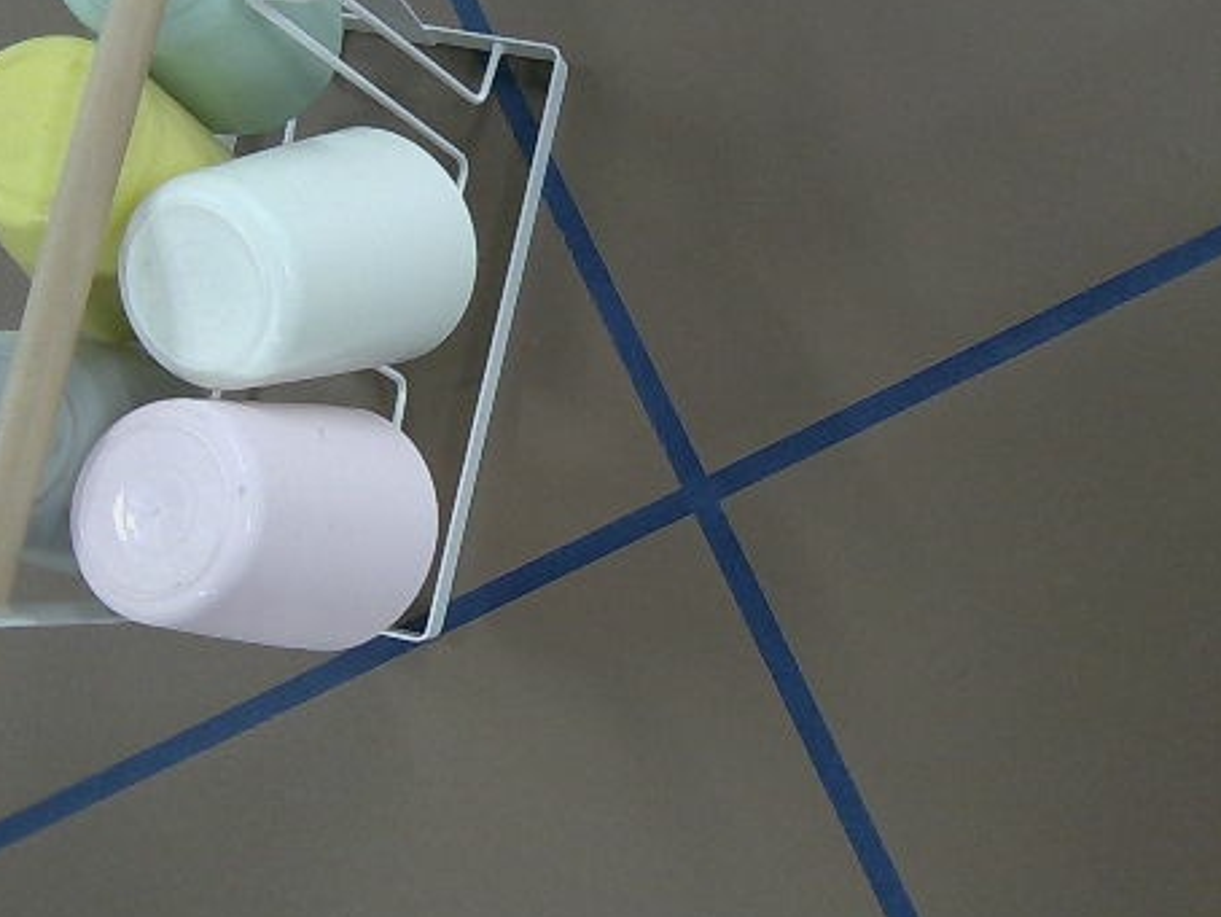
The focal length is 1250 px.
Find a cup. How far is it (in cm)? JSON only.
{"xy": [310, 259], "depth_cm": 32.6}
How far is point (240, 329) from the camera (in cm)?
32.4
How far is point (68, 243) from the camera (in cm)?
31.8
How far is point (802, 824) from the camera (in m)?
0.430
